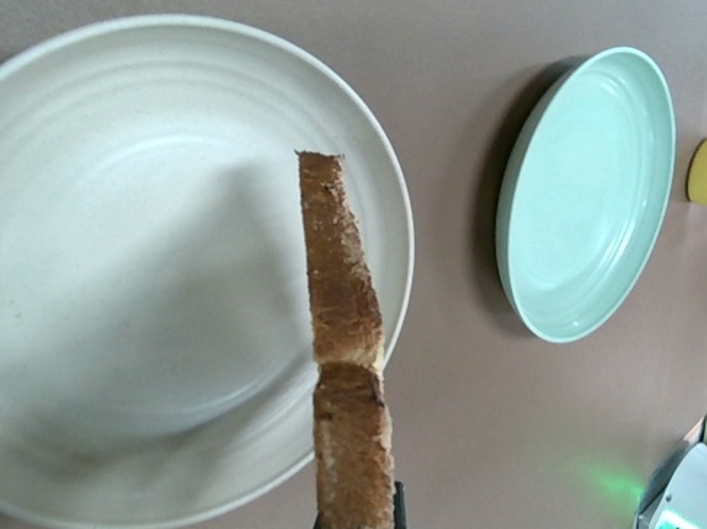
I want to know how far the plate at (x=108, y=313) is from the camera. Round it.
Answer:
From the lens, the plate at (x=108, y=313) is about 0.21 metres away.
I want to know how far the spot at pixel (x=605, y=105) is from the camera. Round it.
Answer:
From the lens, the spot at pixel (x=605, y=105) is about 0.38 metres away.
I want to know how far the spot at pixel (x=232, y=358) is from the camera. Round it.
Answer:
From the lens, the spot at pixel (x=232, y=358) is about 0.25 metres away.
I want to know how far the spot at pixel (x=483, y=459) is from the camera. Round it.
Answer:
From the lens, the spot at pixel (x=483, y=459) is about 0.42 metres away.
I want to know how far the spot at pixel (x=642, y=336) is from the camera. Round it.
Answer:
From the lens, the spot at pixel (x=642, y=336) is about 0.54 metres away.
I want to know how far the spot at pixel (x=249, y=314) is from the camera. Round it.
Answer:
From the lens, the spot at pixel (x=249, y=314) is about 0.25 metres away.
